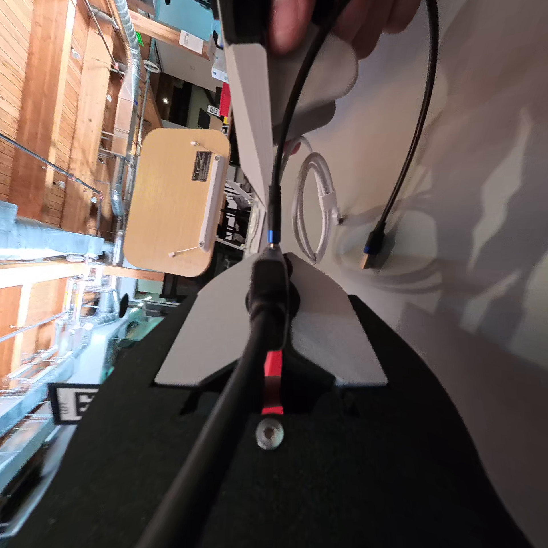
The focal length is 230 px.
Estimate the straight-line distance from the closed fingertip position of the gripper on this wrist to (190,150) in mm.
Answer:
521

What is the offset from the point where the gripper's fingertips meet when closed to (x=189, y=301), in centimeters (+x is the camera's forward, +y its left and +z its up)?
(-5.2, 3.2, -2.1)

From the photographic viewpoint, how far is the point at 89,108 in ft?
14.323

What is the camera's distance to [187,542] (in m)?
0.036

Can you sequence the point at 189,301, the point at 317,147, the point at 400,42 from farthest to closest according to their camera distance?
the point at 317,147, the point at 400,42, the point at 189,301

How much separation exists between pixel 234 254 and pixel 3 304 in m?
3.779

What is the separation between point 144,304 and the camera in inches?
75.44

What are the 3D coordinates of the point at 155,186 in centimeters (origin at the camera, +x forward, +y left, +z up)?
(55.4, 28.6, 21.1)

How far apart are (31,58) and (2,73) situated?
0.565m

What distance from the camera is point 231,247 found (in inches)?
78.57

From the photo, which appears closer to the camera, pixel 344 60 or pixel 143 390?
pixel 143 390

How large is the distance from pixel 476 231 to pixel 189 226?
1.695 ft

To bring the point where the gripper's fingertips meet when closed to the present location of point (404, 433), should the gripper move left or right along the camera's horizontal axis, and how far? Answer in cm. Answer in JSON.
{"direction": "right", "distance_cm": 3.1}

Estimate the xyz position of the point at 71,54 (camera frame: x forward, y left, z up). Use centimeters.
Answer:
(379.6, 333.9, 362.2)

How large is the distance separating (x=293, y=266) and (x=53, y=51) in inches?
209.97

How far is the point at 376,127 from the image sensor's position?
20.2 cm

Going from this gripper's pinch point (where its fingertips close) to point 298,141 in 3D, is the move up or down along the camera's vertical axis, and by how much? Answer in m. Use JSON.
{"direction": "up", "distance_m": 0.069}

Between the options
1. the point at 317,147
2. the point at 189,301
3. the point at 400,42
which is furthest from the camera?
the point at 317,147

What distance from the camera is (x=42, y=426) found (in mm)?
3602

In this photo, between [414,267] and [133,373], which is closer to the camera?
[133,373]

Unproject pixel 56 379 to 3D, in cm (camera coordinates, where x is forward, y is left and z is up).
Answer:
(395.2, 374.6, -180.8)

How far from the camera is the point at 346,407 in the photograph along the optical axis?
61 mm

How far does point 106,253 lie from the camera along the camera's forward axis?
495.9cm

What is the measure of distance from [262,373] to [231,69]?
11.4 cm

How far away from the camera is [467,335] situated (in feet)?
0.362

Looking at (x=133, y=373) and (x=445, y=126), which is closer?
(x=133, y=373)

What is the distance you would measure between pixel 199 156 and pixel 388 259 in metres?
0.517
